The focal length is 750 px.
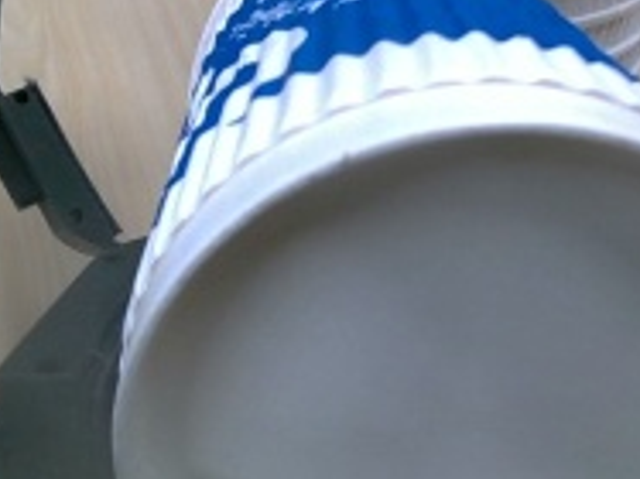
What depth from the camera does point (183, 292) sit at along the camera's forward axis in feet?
0.20

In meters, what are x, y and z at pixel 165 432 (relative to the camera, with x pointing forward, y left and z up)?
(0.066, 0.014, -0.017)

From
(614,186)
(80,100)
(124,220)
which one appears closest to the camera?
(614,186)

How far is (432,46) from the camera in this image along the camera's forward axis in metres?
0.06

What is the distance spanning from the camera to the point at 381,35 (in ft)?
0.22

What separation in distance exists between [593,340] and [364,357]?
0.02 metres

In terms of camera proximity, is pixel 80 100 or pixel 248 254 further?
pixel 80 100

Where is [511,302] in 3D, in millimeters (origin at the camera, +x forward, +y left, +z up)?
(62, -16, -5)

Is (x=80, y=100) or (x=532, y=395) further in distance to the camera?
(x=80, y=100)

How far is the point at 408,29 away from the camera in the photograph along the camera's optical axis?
6.8 centimetres

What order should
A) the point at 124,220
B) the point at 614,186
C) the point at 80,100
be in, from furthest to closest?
the point at 80,100, the point at 124,220, the point at 614,186

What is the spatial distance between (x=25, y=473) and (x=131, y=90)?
0.33 meters

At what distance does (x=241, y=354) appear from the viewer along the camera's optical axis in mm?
64

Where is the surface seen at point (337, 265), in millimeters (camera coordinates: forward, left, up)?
(60, -1, -2)

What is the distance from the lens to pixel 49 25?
431mm

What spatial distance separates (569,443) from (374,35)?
0.137 feet

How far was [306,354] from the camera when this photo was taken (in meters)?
0.06

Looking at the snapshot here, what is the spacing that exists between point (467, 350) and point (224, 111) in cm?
3.2

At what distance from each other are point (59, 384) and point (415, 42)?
4.6 centimetres

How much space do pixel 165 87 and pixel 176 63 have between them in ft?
0.07

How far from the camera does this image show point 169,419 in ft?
0.22

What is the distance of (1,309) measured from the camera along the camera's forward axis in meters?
0.30

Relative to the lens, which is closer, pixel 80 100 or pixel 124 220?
pixel 124 220
